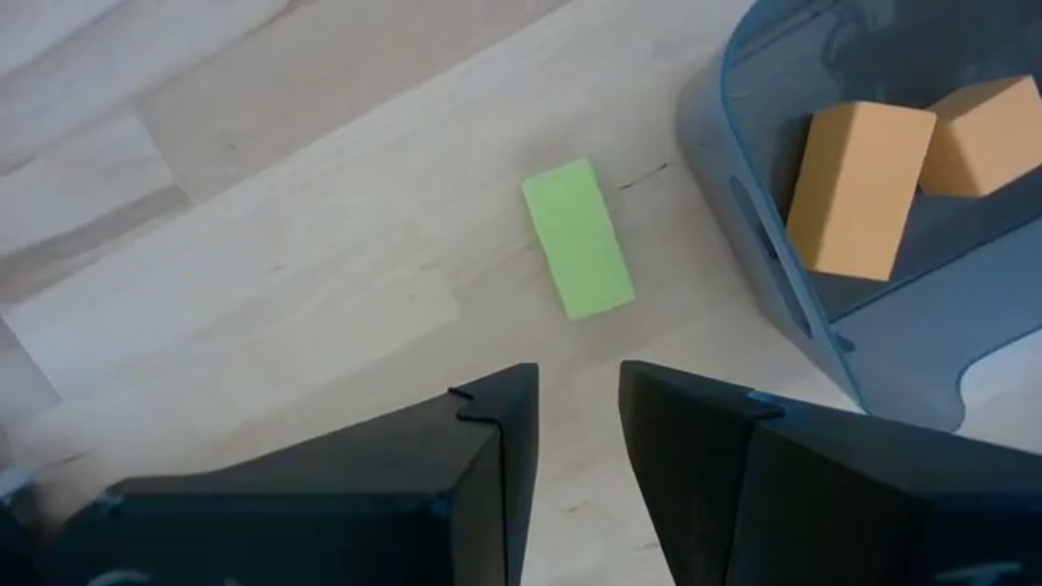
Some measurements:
**What's the camera's distance to the green block at (578,238)?
[1] 94.4cm [2] 21.2cm [3] 34.8cm [4] 57.3cm**
2

**Let me know whether the green block at (578,238) exceeds 7cm in width.
[1] Yes [2] No**
2

**camera to the grey bin at (741,181) distance pls
[1] 15.5cm [2] 32.7cm [3] 68.7cm**
1

**how long the green block at (578,238) is?
[1] 3.5cm [2] 10.3cm [3] 17.7cm [4] 6.1cm**
4

